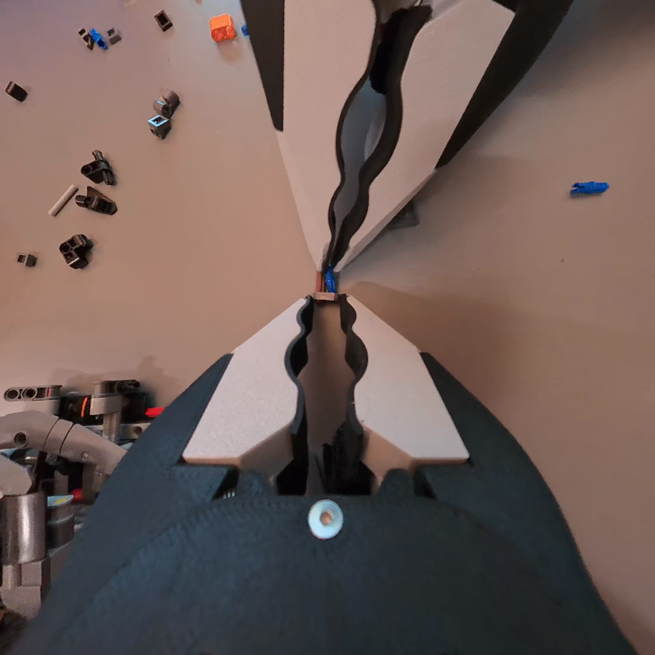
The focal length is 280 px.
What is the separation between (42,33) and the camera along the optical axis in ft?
0.641

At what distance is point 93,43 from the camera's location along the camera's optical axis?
0.622 feet

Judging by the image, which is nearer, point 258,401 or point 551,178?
point 258,401

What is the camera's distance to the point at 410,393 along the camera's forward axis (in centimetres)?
7.9

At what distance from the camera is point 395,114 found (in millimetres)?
94

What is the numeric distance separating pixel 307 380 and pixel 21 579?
0.128 meters

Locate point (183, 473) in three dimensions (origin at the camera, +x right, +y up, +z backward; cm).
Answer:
(-3.1, -3.2, -6.0)

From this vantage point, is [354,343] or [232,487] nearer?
[232,487]

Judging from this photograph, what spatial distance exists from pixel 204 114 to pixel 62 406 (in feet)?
0.640

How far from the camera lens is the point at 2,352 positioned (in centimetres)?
17.2

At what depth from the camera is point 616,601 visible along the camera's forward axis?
0.414 feet

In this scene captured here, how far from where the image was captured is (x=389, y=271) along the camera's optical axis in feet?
0.504

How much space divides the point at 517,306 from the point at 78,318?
254 millimetres

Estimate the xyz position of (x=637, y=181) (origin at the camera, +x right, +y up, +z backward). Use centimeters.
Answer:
(16.3, 7.7, -14.5)

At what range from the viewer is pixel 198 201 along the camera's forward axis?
170mm

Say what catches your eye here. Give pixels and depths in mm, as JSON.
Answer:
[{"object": "small blue pin", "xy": [330, 280], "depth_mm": 149}, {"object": "spare blue pin", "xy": [589, 187], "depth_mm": 142}]

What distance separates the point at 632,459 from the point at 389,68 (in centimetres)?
19.9
